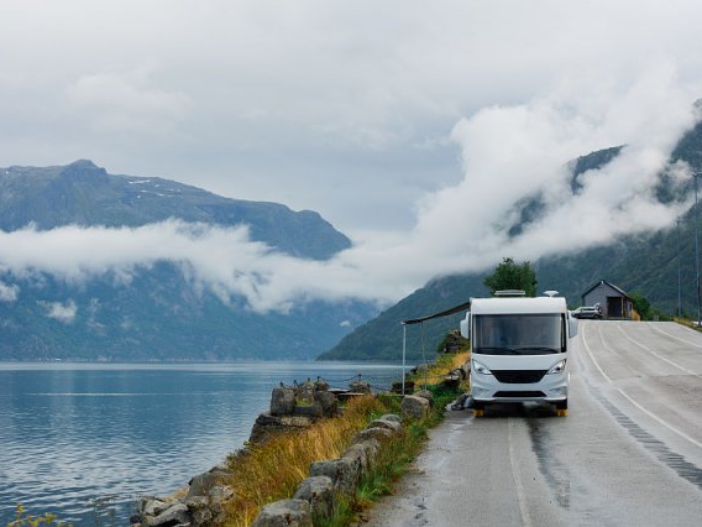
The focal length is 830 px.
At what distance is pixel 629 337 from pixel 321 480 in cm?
5796

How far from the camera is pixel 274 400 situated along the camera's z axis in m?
41.2

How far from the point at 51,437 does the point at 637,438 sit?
6701 centimetres

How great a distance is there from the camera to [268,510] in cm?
905

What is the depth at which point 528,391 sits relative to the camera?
22.4m

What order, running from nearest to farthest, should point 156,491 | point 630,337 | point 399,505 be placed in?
point 399,505, point 156,491, point 630,337

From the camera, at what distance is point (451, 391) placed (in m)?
31.4

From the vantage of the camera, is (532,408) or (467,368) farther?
(467,368)

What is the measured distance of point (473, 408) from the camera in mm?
25290

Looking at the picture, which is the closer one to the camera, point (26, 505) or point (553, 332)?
point (553, 332)

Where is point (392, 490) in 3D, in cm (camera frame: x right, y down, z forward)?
(64, 351, 1294)

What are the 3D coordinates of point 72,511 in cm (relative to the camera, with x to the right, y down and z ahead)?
(-1346, 1197, 4017)

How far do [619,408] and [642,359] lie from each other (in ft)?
70.2

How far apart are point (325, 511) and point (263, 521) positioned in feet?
5.51

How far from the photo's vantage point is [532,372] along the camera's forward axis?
73.3ft

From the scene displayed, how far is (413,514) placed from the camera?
11353 mm

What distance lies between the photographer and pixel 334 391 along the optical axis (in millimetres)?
43587

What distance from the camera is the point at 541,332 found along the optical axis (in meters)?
22.9

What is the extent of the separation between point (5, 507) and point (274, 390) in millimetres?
15020

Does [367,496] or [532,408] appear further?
[532,408]

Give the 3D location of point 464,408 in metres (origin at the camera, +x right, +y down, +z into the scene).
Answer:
(3.61, 4.63, 26.66)

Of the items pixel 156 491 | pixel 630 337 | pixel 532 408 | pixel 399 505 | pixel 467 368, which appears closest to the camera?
pixel 399 505

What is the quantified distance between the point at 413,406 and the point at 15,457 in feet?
160
